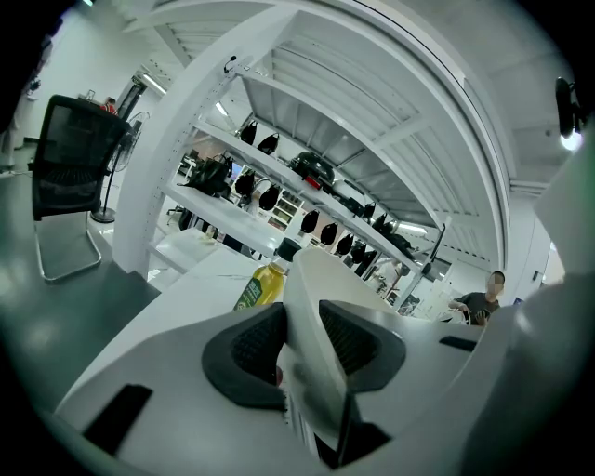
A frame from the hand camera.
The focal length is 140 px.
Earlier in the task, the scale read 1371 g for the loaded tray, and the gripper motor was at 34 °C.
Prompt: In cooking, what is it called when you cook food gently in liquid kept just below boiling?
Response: Simmering

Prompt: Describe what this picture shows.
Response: A wide-angle view past a gripper's black-padded jaws shows a bottle of yellow liquid on a white surface, with white metal shelving, a black-backed chair and a person in a bright indoor workspace.

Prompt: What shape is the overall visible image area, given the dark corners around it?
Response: It is roughly circular, as if seen through a fisheye lens.

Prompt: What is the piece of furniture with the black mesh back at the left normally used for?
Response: Sitting on

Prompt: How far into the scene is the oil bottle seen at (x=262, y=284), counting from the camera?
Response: 0.218 m.

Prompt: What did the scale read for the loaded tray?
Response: 1371 g

